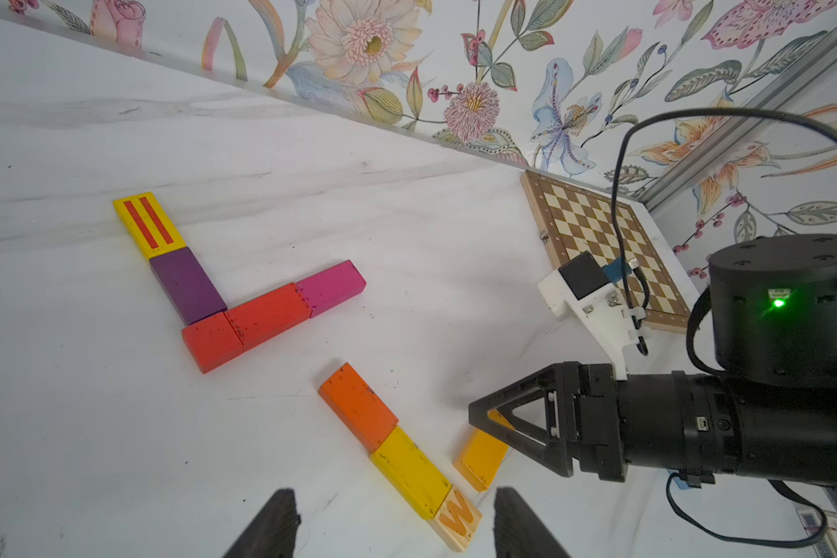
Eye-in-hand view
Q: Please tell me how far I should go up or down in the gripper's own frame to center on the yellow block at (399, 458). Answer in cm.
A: 12 down
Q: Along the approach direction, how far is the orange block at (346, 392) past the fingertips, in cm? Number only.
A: 15
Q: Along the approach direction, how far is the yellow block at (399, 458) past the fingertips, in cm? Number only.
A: 12
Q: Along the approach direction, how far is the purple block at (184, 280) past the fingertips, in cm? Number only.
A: 18
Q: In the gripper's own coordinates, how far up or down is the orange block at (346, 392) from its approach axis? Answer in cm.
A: 9 down
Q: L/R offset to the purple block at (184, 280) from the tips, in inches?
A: 6 left
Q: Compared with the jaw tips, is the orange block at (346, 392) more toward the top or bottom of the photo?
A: top
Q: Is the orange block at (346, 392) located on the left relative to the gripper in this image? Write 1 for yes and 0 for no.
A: 1
